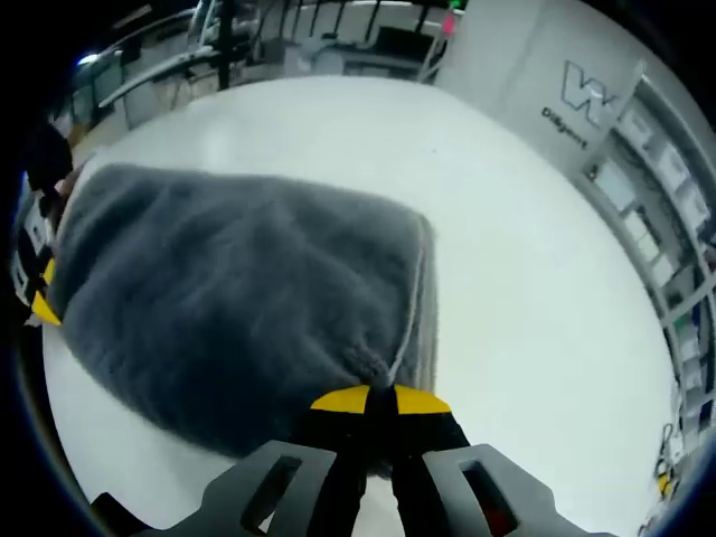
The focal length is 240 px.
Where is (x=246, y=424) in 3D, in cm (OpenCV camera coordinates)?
(-6.7, 8.0, 9.7)

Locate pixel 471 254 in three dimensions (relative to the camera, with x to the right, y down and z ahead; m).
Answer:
(0.093, -0.021, 0.206)

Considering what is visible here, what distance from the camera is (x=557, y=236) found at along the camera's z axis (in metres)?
0.284

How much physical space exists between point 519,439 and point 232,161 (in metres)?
0.378

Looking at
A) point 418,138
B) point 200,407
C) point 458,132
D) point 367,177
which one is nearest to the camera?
point 200,407

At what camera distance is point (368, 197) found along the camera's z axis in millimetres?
200

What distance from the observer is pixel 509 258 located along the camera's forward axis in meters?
0.218

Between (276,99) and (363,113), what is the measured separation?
7.00 inches

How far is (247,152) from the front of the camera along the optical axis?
0.726ft

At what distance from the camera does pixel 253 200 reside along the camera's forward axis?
17.4cm

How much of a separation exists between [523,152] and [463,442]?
2.307ft

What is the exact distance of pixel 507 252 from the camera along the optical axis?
223mm

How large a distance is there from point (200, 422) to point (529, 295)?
28.4 centimetres

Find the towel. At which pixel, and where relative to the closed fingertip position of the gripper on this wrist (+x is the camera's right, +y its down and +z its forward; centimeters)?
(235, 302), offset (-9.7, -3.9, 0.4)

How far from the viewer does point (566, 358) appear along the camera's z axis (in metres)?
0.169

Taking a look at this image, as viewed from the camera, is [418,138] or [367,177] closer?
[367,177]

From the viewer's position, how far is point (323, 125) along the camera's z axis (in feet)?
0.937

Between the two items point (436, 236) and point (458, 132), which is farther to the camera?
point (458, 132)
